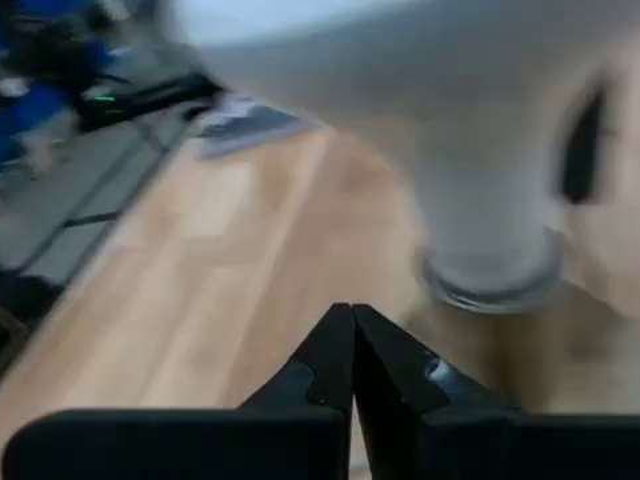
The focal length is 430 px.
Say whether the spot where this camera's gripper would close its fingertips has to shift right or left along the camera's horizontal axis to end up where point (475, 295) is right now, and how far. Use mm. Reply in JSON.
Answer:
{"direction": "right", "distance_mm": 62}

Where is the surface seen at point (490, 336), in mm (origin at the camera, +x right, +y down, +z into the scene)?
(75, 43, 193)

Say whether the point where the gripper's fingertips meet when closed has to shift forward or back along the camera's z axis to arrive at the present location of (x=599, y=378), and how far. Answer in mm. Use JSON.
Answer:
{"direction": "forward", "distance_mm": 56}

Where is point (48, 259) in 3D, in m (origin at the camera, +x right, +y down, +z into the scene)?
(-1.334, 0.094, 2.092)

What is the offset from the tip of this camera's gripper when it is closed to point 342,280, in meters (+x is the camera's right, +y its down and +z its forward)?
(0.005, 0.004, 0.141)

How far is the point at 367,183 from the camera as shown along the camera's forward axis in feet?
1.021

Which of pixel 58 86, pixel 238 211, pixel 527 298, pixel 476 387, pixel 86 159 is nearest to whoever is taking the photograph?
pixel 476 387

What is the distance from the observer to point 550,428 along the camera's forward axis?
1.39 inches

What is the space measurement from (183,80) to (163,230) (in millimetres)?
333

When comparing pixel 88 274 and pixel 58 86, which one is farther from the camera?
pixel 58 86

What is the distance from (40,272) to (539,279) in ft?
7.571

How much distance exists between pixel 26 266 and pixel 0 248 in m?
0.461

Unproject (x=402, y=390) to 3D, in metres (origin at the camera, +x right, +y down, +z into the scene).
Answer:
(0.012, 0.022, 0.065)

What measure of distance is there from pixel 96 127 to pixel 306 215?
538 millimetres

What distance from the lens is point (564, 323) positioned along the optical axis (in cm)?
18.5

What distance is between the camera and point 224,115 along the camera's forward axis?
0.489 meters

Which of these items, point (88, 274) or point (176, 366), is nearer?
point (176, 366)

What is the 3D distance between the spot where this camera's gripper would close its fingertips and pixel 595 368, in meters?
0.118

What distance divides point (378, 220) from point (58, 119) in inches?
147.41

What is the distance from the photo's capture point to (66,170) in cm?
302.7

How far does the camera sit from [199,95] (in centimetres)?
59.6

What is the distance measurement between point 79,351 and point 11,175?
349.5 centimetres

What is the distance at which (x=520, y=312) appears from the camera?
0.642ft

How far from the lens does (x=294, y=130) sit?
415mm

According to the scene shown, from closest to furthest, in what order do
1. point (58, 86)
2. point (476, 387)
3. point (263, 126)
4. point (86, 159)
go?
point (476, 387), point (263, 126), point (58, 86), point (86, 159)

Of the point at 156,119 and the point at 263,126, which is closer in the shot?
the point at 263,126

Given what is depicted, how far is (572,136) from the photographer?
139mm
